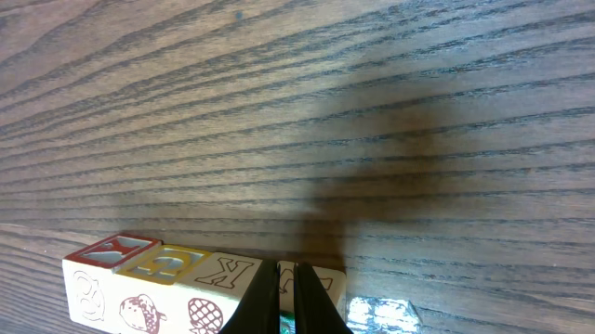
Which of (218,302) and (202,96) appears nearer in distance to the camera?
(218,302)

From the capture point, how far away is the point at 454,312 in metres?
0.11

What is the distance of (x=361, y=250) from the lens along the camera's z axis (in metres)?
0.12

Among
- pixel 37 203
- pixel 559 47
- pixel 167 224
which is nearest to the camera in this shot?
pixel 559 47

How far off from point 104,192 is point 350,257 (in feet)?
0.42

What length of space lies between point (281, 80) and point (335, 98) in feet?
0.07

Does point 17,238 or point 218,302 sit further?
point 17,238

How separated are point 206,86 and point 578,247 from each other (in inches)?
5.57

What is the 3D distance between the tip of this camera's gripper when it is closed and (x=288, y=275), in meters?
0.02

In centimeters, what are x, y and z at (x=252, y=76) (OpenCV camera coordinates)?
(-1.7, -3.5, 11.9)

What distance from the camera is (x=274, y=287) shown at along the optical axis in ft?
0.25

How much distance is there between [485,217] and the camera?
100 mm

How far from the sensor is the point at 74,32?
0.14 meters

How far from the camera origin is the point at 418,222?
0.11m

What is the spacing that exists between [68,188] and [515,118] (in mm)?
208

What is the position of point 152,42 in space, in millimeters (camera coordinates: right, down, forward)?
(-63, -54, 131)

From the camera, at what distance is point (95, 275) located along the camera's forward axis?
12.5 centimetres

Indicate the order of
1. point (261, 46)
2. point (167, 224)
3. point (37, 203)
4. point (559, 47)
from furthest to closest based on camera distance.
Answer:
point (37, 203) > point (167, 224) > point (261, 46) > point (559, 47)

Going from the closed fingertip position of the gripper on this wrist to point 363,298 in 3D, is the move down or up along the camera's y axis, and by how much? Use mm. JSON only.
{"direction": "down", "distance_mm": 18}

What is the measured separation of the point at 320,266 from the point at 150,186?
89mm

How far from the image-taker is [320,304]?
6.6 centimetres

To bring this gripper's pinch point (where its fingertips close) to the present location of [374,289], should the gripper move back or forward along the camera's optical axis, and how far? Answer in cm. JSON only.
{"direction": "forward", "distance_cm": 2.2}

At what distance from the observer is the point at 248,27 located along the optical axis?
0.379ft

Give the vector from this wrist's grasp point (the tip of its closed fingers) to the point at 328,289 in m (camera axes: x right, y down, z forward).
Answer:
(0.013, 0.011, 0.018)

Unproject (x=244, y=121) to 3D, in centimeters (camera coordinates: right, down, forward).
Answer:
(-2.0, -1.8, 12.3)

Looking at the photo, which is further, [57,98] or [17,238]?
[17,238]

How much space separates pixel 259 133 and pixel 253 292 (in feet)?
0.22
